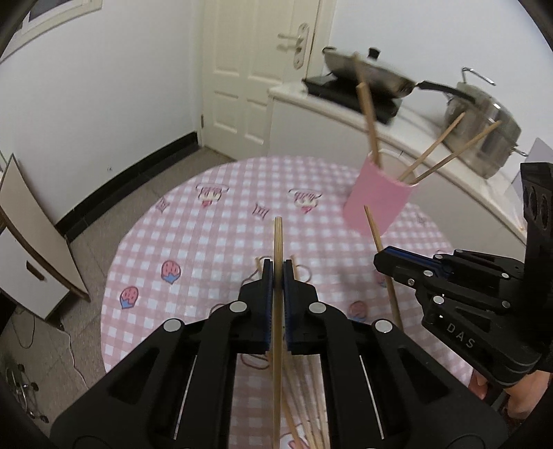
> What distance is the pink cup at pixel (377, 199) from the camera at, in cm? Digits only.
25
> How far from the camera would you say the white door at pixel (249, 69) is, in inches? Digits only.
40
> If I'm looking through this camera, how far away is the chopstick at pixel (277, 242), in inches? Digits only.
5
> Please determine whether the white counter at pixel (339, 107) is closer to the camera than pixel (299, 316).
no
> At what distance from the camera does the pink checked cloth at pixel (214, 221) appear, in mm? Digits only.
284
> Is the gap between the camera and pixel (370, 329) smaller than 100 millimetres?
yes
